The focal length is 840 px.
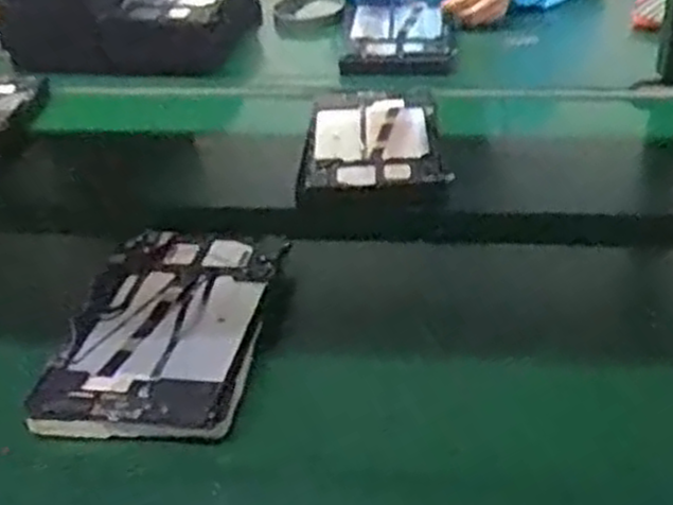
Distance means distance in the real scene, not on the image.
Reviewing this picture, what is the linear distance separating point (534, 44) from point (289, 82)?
1.270ft

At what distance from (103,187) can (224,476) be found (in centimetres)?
52.7

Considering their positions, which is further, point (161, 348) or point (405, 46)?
point (405, 46)

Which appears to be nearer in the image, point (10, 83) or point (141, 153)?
point (141, 153)

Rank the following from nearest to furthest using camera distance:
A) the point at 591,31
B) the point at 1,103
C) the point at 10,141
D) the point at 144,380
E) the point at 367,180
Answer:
1. the point at 144,380
2. the point at 367,180
3. the point at 10,141
4. the point at 1,103
5. the point at 591,31

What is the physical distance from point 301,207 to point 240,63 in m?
0.425

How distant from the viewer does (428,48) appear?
1.161m

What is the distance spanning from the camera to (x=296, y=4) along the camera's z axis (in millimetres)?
1384

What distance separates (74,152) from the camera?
1034 mm

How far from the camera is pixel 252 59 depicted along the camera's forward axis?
4.044 feet

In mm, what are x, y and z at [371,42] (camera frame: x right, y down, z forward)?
(50, -296, 1183)

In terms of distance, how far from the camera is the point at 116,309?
0.739 metres

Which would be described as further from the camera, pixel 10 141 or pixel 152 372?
pixel 10 141

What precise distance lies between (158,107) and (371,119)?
313 millimetres

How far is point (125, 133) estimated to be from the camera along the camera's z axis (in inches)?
43.19

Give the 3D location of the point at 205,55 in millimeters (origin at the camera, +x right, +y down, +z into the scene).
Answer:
(-198, -297, 1278)

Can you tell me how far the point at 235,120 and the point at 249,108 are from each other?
0.032m

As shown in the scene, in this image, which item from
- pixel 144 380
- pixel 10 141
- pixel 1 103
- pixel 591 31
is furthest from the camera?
pixel 591 31

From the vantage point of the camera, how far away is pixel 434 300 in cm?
76.5

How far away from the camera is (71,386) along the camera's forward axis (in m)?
0.662

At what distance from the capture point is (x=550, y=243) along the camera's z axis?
808 millimetres

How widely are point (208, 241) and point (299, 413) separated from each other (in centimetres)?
24.3

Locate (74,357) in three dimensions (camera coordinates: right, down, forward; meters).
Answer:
(-0.209, 0.083, 0.682)
